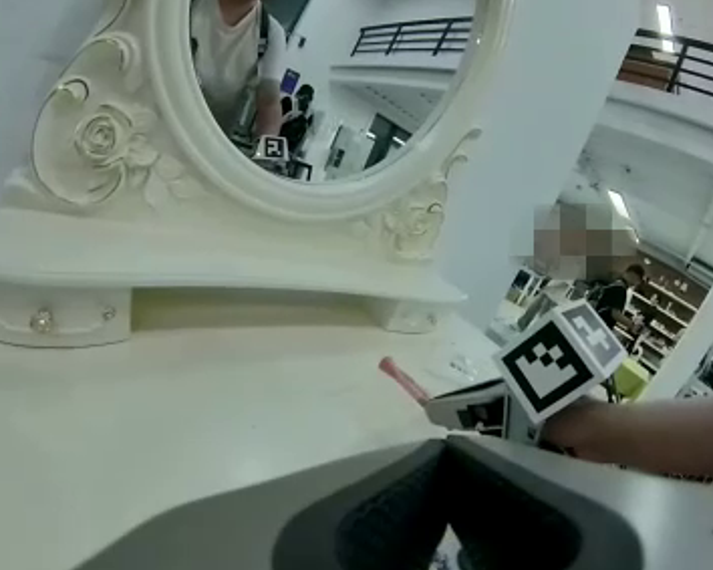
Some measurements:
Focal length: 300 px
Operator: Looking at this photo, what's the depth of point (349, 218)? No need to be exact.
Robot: 20 in
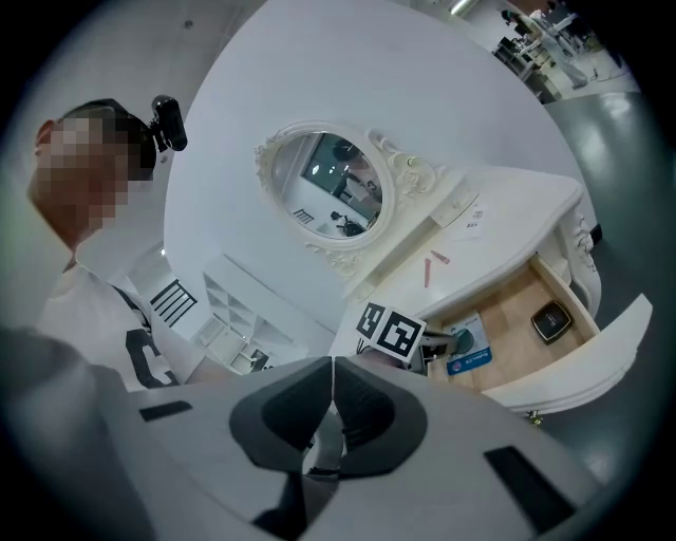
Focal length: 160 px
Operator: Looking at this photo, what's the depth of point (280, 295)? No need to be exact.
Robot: 54 in
